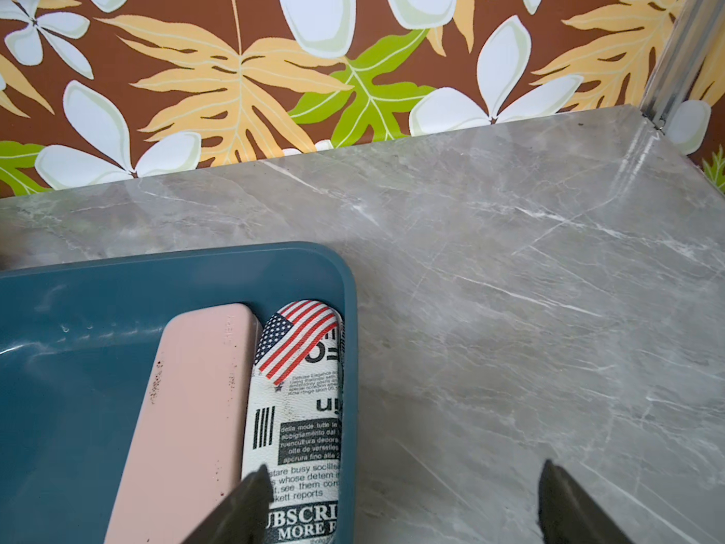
Closer to the TCP: the pink case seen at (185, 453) or the dark teal storage box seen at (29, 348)? The pink case sits closer.
